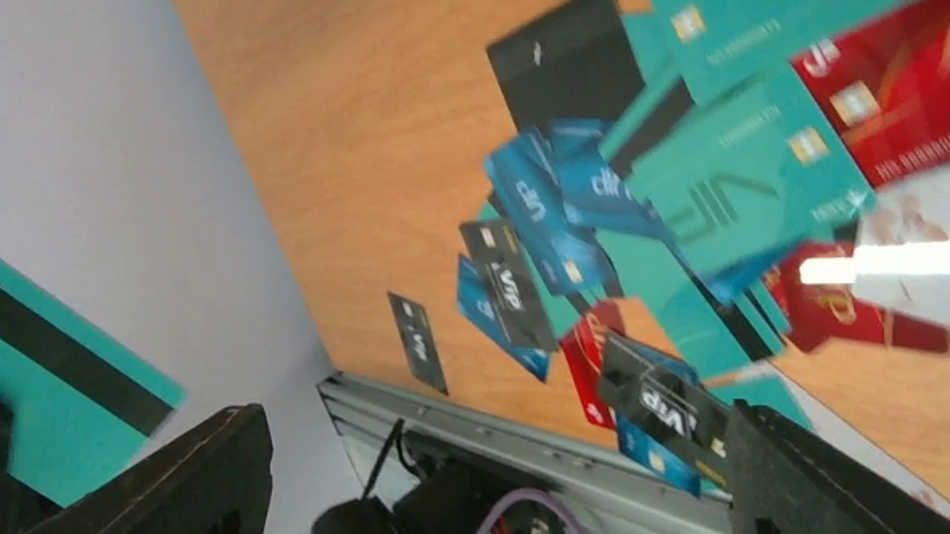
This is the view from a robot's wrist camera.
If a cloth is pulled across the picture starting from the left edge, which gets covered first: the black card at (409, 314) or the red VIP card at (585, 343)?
The black card.
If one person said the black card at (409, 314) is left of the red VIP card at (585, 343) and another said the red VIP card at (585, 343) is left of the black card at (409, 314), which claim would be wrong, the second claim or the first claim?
The second claim.
